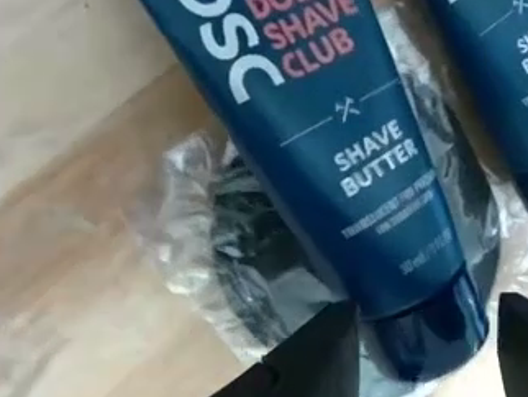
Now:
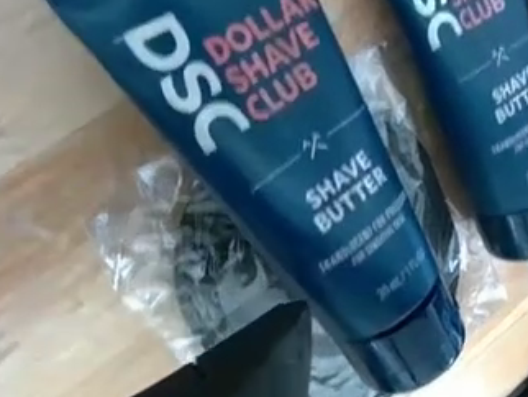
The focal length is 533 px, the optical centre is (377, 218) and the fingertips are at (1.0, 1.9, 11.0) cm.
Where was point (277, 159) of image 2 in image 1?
[309, 119]
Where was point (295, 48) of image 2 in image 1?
[334, 13]
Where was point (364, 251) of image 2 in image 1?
[390, 222]
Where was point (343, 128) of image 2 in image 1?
[376, 95]
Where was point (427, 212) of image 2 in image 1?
[461, 174]
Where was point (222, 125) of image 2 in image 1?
[256, 76]
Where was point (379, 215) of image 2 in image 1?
[408, 187]
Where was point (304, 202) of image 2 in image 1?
[332, 164]
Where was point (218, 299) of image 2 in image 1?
[259, 279]
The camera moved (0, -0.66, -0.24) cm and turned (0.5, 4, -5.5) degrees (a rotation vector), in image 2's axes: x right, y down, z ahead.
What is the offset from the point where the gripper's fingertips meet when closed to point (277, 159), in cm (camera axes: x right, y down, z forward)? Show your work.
Match in image 1: (309, 119)
Lens distortion: small
With the camera's turn undone = (309, 119) rotated by (-0.5, -4, 5.5) degrees = (281, 115)
Disparity in y = 115 - 159 = -44 px
Pixels from centre = 115 - 218 = -103 px
Depth = (focal length * move down - pixels from centre * move ahead) / disparity = (533 * (-0.66) - (-103) * (-0.24)) / (-44) = (-351.78 - 24.72) / (-44) = -376.5 / (-44) = 8.6 cm
Right of the camera = (x - centre x) * depth / focal length = (277 - 377) * 8.6 / 533 = -1.6 cm
Down from the camera = (y - centre y) * depth / focal length = (159 - 218) * 8.6 / 533 = -1.0 cm
From the fingertips = (right, down, depth) - fingertips = (-1.6, -1.0, 8.6) - (1.0, 1.9, 11.0) = (-2.6, -2.9, -2.4) cm
Between the fingers? no
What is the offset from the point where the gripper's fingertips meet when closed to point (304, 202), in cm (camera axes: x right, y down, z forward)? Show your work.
Match in image 1: (332, 164)
Lens distortion: small
With the camera's turn undone = (332, 164) rotated by (-0.5, -4, 5.5) degrees = (300, 162)
Disparity in y = 162 - 202 = -40 px
Pixels from centre = 162 - 218 = -56 px
Depth = (focal length * move down - pixels from centre * move ahead) / disparity = (533 * (-0.66) - (-56) * (-0.24)) / (-40) = (-351.78 - 13.44) / (-40) = -365.22 / (-40) = 9.1 cm
Right of the camera = (x - centre x) * depth / focal length = (304 - 377) * 9.1 / 533 = -1.2 cm
Down from the camera = (y - centre y) * depth / focal length = (202 - 218) * 9.1 / 533 = -0.3 cm
From the fingertips = (right, down, depth) - fingertips = (-1.2, -0.3, 9.1) - (1.0, 1.9, 11.0) = (-2.2, -2.2, -1.9) cm
Between the fingers? no
